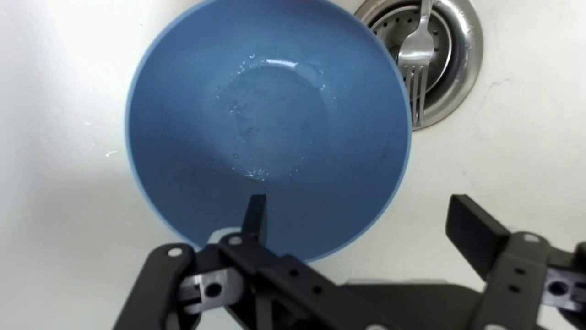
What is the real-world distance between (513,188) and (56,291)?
36.8 centimetres

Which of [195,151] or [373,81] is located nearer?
[373,81]

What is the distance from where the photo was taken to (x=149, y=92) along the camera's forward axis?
0.634ft

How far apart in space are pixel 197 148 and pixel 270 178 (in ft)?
0.21

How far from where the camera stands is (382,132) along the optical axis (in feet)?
0.75

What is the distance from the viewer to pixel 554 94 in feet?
0.88

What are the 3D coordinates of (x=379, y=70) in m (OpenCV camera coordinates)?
(0.052, -0.059, 0.205)

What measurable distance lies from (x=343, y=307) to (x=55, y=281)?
24.8cm

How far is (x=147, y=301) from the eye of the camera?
0.283 ft

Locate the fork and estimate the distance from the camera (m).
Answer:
(416, 49), 0.258 m

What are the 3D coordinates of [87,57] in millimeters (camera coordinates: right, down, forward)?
(-146, -78, 237)

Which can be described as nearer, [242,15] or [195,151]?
[242,15]

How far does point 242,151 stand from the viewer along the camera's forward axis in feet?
0.88

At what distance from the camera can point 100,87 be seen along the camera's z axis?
0.24 metres

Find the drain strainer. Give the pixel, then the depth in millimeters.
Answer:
(468, 64), 260 millimeters

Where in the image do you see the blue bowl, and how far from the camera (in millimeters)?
(269,123), 263 millimeters

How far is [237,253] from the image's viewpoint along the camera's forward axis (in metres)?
0.11

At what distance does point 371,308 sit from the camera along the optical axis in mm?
75

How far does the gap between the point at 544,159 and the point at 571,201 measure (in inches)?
1.99

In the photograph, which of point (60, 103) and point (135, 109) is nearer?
point (135, 109)

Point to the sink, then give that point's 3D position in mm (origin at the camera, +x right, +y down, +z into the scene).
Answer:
(526, 137), at (192, -25, 279)
